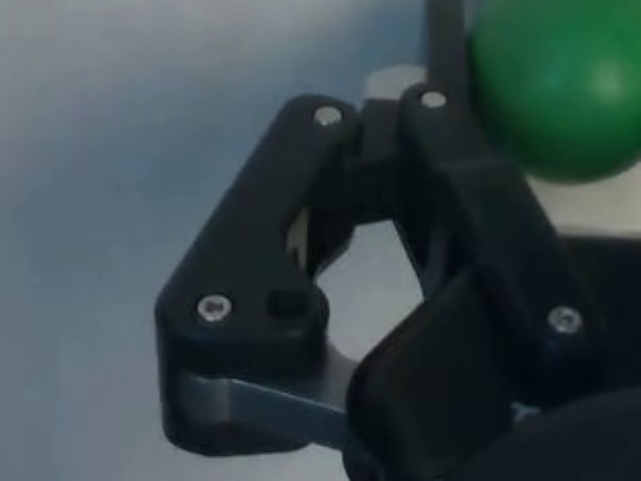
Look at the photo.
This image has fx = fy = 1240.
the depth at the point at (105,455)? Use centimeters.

Approximately 35.2 cm.

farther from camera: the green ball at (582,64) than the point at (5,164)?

Nope.

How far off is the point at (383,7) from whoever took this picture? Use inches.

Approximately 10.7 in.

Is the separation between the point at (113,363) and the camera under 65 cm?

Yep.

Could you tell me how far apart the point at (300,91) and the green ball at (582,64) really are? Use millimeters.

Approximately 95 mm.

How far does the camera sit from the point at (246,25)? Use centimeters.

Approximately 27.4 cm.

